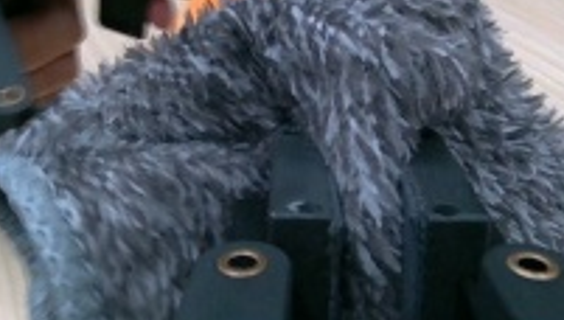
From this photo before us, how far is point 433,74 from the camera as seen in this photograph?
0.090 meters

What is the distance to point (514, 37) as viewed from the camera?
1.266 feet

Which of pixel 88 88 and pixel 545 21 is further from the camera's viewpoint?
pixel 545 21

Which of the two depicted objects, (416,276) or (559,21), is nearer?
(416,276)

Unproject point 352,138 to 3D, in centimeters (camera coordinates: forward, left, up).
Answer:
(8.8, -1.0, 0.3)

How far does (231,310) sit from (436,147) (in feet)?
0.143

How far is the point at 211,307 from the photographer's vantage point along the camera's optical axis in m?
0.065

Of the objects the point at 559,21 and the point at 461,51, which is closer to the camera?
the point at 461,51

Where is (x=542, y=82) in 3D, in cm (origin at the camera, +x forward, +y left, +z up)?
(34.6, -15.0, 4.5)

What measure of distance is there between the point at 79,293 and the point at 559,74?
1.092 ft

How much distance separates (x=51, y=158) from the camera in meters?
0.092

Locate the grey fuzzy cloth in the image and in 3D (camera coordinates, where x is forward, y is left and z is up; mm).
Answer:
(357, 80), at (88, -11, 12)

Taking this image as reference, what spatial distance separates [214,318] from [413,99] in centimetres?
4.4

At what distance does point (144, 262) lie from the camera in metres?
0.090

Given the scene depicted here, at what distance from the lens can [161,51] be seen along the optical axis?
10.0 cm

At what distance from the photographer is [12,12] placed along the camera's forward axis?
198 millimetres

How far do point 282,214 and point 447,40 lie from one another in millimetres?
38

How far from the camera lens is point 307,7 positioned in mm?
89
